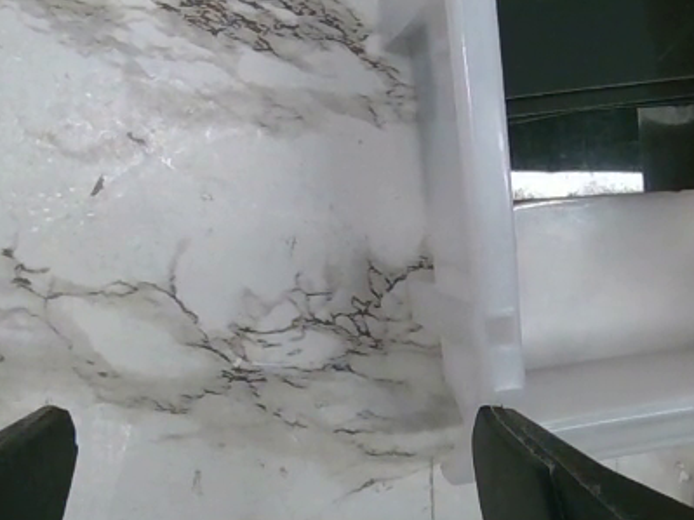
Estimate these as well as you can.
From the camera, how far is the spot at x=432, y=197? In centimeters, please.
25.7 centimeters
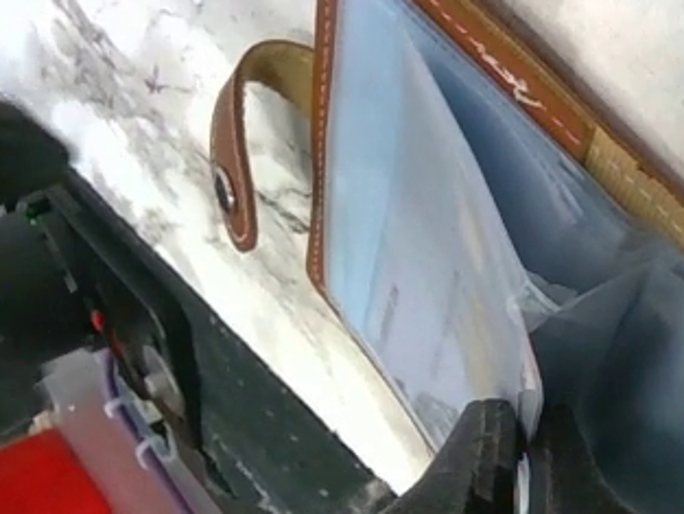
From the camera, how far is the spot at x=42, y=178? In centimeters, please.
15.2 centimeters
